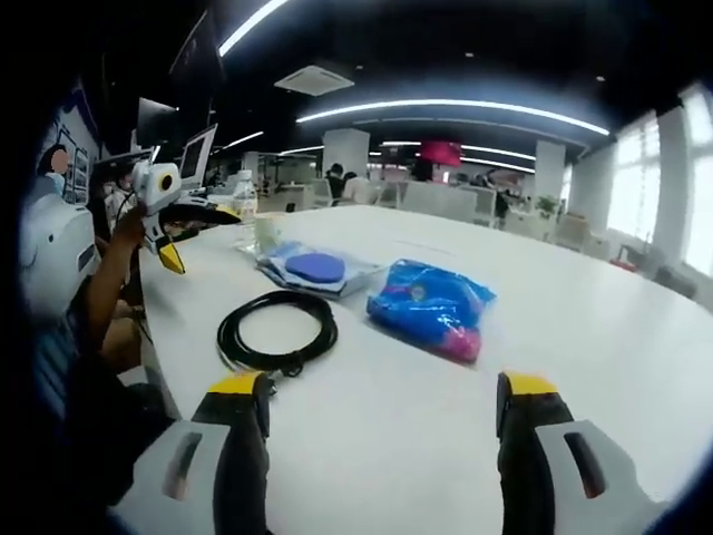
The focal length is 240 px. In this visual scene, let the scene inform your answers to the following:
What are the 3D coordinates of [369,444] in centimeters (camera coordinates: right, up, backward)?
(-0.7, -11.5, -12.7)

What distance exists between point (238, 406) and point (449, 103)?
4484 mm

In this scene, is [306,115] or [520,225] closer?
[520,225]

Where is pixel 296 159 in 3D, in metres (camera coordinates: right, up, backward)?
(-1.943, 2.610, -4.873)

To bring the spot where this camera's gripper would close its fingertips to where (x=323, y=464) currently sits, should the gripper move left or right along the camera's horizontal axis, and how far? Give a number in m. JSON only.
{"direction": "left", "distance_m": 0.047}

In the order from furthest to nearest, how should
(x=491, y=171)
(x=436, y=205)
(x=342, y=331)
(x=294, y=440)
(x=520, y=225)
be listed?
(x=491, y=171), (x=520, y=225), (x=436, y=205), (x=342, y=331), (x=294, y=440)

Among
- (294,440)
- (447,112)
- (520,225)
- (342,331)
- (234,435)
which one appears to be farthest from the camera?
(447,112)

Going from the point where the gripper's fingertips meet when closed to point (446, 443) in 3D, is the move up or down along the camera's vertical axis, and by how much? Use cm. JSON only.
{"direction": "down", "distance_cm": 6.4}

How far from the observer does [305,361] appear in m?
0.19

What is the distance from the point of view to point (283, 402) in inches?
5.91

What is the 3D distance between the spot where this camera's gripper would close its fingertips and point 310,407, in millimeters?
82

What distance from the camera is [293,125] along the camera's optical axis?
14.749 ft

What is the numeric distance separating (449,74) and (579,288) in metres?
3.48

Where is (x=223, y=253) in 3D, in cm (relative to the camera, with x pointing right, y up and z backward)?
(-34.6, 4.0, -44.1)

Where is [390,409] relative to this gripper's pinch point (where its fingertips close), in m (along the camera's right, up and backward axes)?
(-0.003, -0.049, -0.030)

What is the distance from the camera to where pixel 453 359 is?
21.3cm

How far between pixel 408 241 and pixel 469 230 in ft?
1.23

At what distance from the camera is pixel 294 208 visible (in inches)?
187.67

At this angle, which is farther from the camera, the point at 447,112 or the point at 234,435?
the point at 447,112

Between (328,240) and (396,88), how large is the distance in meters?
3.88

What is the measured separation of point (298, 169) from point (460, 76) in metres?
4.02

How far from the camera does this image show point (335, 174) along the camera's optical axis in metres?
3.67

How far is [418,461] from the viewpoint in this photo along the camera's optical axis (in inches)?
4.52

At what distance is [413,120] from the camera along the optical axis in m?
4.61

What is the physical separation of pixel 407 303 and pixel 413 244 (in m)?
0.36

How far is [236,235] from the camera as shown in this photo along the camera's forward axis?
57.9 centimetres

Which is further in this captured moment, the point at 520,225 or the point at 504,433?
the point at 520,225
